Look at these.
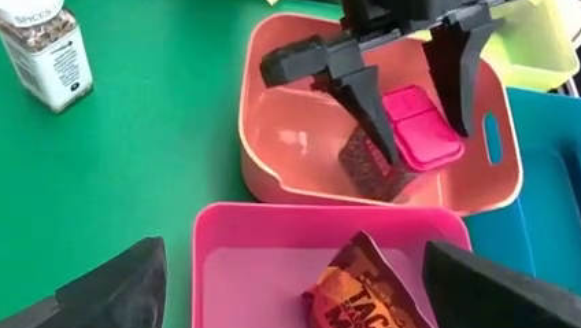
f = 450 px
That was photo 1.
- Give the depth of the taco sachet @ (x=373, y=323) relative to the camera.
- The camera is 25 cm from the taco sachet @ (x=373, y=323).
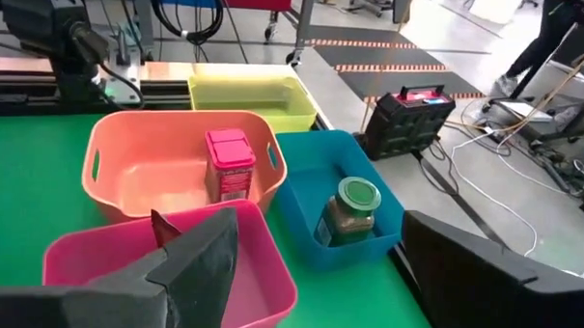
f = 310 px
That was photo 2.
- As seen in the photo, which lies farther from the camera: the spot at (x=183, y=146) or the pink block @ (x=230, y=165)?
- That's the spot at (x=183, y=146).
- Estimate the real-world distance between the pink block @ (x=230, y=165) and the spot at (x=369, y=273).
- Straight line: 21 cm.
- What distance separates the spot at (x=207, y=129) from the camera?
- Estimated at 43 cm.
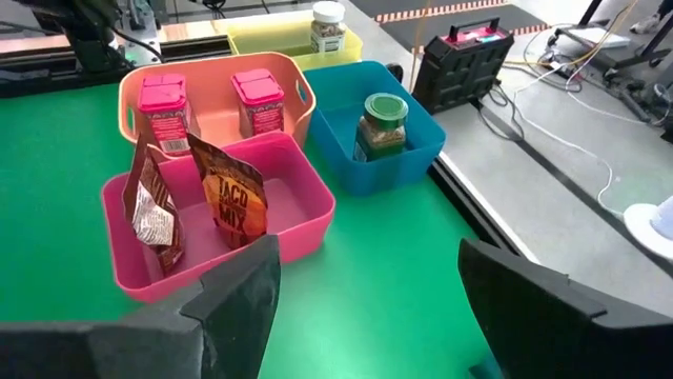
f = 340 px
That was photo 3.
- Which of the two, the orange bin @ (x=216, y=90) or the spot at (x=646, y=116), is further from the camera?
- The spot at (x=646, y=116) is the farther one.
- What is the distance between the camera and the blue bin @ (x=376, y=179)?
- Approximately 39 cm.
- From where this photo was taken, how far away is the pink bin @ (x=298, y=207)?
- Maybe 39 cm.
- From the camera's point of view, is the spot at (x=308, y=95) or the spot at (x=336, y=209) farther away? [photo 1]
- My answer is the spot at (x=308, y=95).
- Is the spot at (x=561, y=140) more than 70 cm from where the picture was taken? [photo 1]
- no
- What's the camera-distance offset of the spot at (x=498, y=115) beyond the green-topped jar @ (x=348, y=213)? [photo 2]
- My estimate is 240 cm.
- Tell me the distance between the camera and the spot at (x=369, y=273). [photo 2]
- Looks like 38 cm.
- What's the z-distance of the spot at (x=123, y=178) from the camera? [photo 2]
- Its depth is about 40 cm.
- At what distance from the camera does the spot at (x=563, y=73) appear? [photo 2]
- 262 cm, roughly.
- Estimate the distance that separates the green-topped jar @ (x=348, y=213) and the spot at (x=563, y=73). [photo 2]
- About 331 cm.
